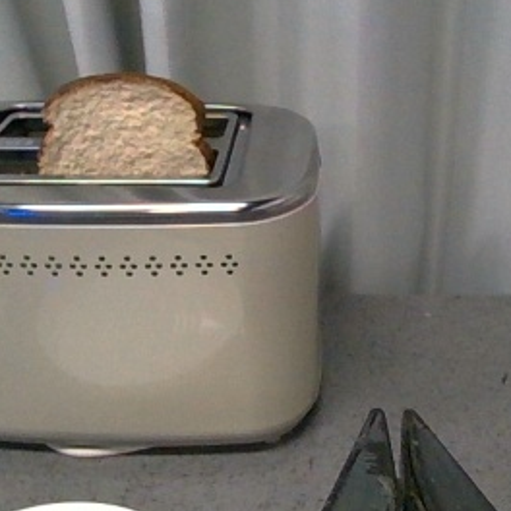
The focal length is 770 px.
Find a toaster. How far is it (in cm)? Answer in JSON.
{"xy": [90, 314], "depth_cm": 42.9}
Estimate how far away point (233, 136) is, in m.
0.476
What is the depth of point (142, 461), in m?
0.493
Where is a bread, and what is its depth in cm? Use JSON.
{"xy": [120, 126], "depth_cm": 43.5}
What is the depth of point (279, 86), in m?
0.619
